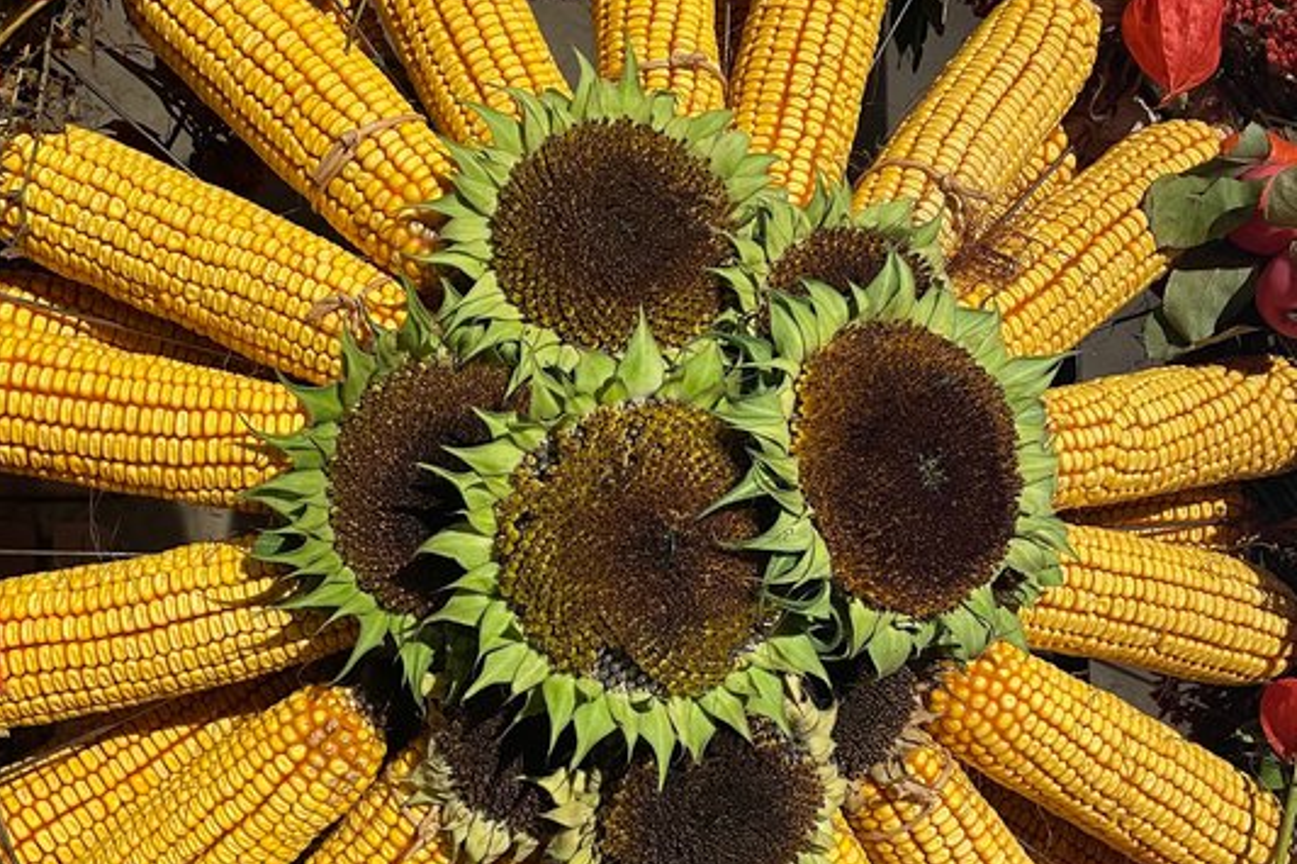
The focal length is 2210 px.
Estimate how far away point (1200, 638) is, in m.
0.789
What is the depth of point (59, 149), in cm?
75.0
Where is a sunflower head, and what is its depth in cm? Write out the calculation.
Location: (626, 563)
Opposite edges: (592, 378), (660, 762)
Span in pixels = sqrt((660 - 592)^2 + (762 - 378)^2) = 390 px
Real span: about 12.1 cm
Distance = focal length * real span / span in pixels = 2210 * 12.1 / 390 = 68.6 cm
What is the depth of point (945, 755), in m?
0.752
